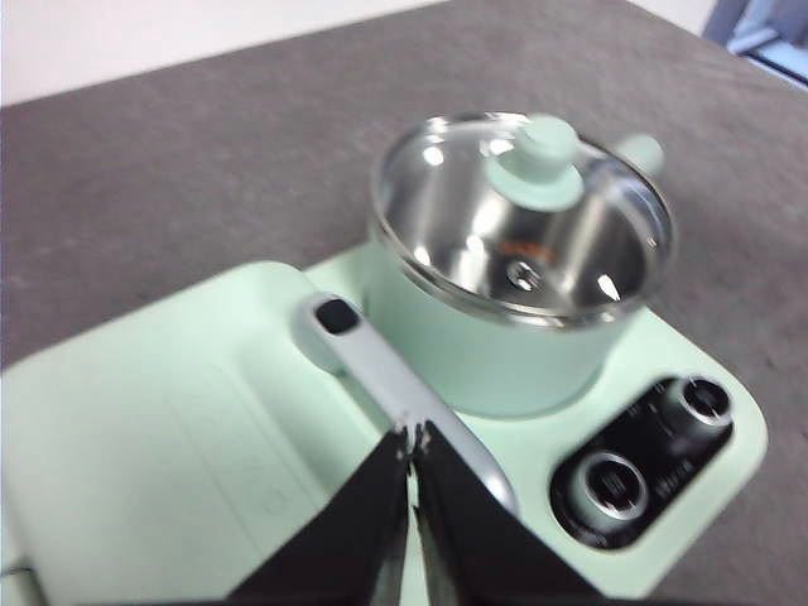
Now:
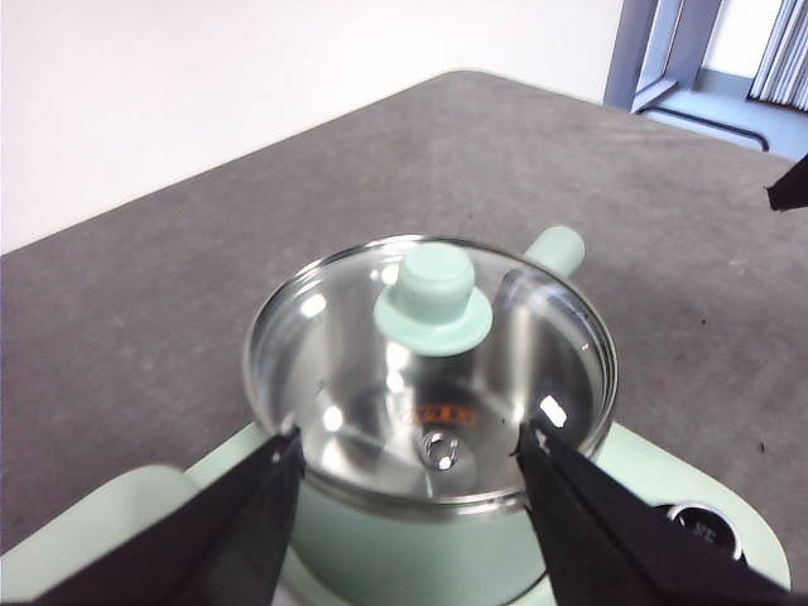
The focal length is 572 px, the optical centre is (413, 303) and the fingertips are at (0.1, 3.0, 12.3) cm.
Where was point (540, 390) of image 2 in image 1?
[595, 270]
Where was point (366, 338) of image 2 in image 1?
[463, 202]
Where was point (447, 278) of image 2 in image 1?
[557, 146]
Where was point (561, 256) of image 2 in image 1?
[644, 160]
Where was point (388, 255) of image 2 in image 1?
[499, 128]
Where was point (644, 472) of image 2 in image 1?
[667, 351]
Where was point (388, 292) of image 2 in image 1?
[497, 156]
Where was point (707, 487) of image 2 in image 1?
[717, 372]
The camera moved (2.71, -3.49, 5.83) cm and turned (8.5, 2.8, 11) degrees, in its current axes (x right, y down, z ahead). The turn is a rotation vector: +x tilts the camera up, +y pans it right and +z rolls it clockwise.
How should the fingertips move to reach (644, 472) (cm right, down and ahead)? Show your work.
Match in image 1: (667, 351)
Lens distortion: small
With the camera's turn undone = (667, 351) rotated by (-8.5, -2.8, -11) degrees = (651, 389)
Disparity in y = 389 - 472 = -83 px
Pixels from centre = 389 - 303 = 86 px
Depth = (focal length * move down - pixels from centre * move ahead) / disparity = (572 * (-3.49) - 86 * 5.83) / (-83) = (-1996.28 - 501.38) / (-83) = -2497.66 / (-83) = 30.1 cm
Right of the camera = (x - centre x) * depth / focal length = (644 - 413) * 30.1 / 572 = 12.2 cm
Down from the camera = (y - centre y) * depth / focal length = (472 - 303) * 30.1 / 572 = 8.9 cm
From the fingertips = (right, down, depth) - fingertips = (12.2, 8.9, 30.1) - (0.1, 3.0, 12.3) = (12.1, 5.9, 17.8) cm
Would the fingertips close on that exact spot? no
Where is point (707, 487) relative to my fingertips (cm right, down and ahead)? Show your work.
Match in image 1: (717, 372)
Lens distortion: small
With the camera's turn undone = (717, 372) rotated by (-8.5, -2.8, -11) degrees = (704, 400)
Disparity in y = 400 - 487 = -87 px
Pixels from centre = 400 - 303 = 97 px
Depth = (focal length * move down - pixels from centre * move ahead) / disparity = (572 * (-3.49) - 97 * 5.83) / (-87) = (-1996.28 - 565.51) / (-87) = -2561.79 / (-87) = 29.4 cm
Right of the camera ≈ 14.9 cm
Down from the camera ≈ 9.4 cm
From the fingertips = (right, down, depth) - fingertips = (14.9, 9.4, 29.4) - (0.1, 3.0, 12.3) = (14.8, 6.4, 17.1) cm
Would the fingertips close on that exact spot? no
